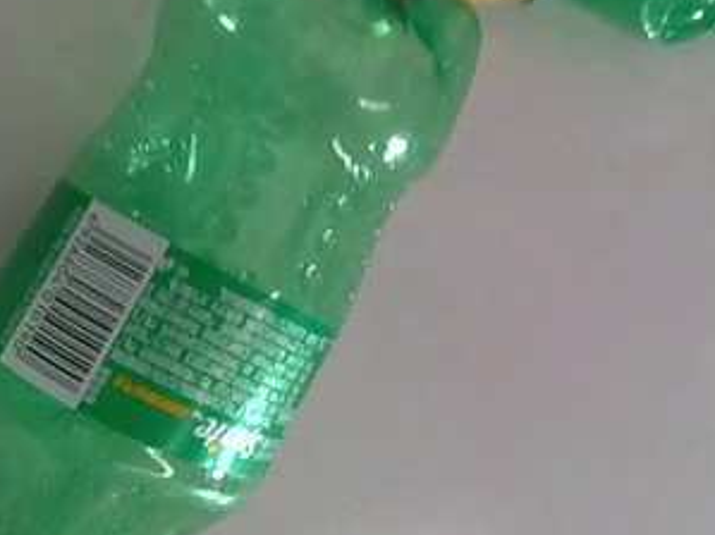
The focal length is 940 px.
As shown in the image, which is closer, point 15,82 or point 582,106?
point 15,82

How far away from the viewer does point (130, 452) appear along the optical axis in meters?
0.16

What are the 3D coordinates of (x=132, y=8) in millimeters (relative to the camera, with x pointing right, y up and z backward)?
(-49, 57, -207)

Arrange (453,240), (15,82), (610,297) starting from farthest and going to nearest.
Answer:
(610,297) → (453,240) → (15,82)

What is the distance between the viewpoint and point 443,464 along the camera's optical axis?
248 mm

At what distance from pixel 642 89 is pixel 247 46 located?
0.502 feet

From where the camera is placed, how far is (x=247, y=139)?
0.525 ft

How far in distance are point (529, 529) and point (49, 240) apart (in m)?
0.16

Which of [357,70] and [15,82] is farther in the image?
[15,82]

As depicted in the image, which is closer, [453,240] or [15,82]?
[15,82]

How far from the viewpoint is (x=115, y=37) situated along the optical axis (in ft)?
0.68

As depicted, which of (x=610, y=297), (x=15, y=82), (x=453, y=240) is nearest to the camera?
(x=15, y=82)

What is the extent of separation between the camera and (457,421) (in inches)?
9.80

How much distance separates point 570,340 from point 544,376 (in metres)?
0.01

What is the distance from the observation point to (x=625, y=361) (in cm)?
27.3

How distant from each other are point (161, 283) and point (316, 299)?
28mm

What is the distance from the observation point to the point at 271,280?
6.38 inches

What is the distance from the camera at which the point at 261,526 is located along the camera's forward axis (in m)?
0.23

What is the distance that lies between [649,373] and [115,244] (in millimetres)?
179

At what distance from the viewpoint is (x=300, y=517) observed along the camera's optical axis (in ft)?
0.76

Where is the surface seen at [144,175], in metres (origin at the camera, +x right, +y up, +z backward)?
(-0.035, 0.015, -0.156)

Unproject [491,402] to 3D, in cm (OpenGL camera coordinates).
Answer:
(3.6, -3.6, -25.3)

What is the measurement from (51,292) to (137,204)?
20mm
